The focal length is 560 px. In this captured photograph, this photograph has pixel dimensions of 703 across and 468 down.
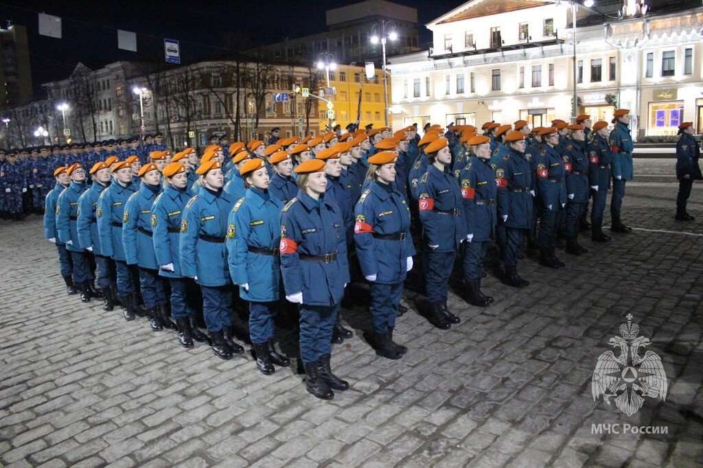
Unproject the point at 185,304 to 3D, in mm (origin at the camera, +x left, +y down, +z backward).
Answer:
(2103, 893, -7152)

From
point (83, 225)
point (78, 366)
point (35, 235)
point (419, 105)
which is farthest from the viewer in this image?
point (419, 105)

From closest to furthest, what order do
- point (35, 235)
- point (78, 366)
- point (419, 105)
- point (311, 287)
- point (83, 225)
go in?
point (311, 287) → point (78, 366) → point (83, 225) → point (35, 235) → point (419, 105)

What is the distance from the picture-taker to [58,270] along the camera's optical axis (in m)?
11.8

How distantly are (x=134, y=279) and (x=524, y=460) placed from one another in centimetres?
634

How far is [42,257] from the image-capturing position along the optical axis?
13344 mm

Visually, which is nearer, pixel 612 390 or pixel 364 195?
pixel 612 390

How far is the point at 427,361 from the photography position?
245 inches

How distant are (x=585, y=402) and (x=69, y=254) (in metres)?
8.77

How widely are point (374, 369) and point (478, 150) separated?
153 inches

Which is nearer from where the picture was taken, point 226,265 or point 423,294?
point 226,265

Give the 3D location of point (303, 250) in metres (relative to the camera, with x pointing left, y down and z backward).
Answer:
(0.47, 0.16, -5.51)

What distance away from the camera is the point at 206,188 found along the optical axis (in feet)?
21.9

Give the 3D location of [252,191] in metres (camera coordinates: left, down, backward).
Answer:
(1.07, -0.46, -6.06)

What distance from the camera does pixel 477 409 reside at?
16.6ft

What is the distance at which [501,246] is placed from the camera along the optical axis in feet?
30.3

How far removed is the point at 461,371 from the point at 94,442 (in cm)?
353

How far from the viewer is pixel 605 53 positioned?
4794cm

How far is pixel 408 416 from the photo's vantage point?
16.4 ft

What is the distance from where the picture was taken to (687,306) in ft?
24.5

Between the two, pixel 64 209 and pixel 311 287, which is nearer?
pixel 311 287

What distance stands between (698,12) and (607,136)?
39518 mm

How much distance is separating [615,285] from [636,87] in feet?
146
